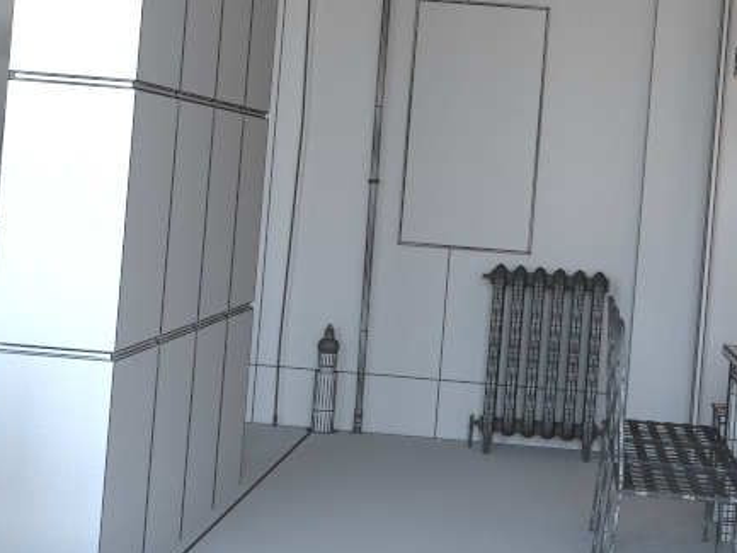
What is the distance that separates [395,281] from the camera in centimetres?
818

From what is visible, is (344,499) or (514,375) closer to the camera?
(344,499)

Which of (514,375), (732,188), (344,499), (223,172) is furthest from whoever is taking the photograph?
(514,375)

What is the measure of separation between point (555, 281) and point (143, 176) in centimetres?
342

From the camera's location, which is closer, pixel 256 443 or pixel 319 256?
pixel 256 443

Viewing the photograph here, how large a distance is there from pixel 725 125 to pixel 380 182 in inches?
75.6

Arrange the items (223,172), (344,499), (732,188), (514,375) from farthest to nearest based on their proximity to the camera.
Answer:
1. (514,375)
2. (732,188)
3. (344,499)
4. (223,172)

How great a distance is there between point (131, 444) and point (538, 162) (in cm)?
370

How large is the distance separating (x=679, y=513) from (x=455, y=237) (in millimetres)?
2129

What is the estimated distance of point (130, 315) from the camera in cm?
478

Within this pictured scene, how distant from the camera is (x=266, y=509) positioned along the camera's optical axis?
627 cm

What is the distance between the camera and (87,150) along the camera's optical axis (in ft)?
15.2

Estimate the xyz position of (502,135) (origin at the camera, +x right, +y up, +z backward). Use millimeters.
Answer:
(721, 757, -8049)

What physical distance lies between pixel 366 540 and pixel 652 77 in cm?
317

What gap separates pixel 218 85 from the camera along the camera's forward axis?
222 inches

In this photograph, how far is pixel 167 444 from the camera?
539 cm

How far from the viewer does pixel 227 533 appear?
230 inches

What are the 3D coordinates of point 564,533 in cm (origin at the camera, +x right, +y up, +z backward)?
(80, -104, -615)

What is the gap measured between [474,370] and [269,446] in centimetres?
121

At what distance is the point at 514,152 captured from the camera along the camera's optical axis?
804 cm

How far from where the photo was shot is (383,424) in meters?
8.23

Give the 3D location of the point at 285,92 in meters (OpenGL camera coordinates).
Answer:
(-0.45, 1.00, -8.20)

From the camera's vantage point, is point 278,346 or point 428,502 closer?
point 428,502
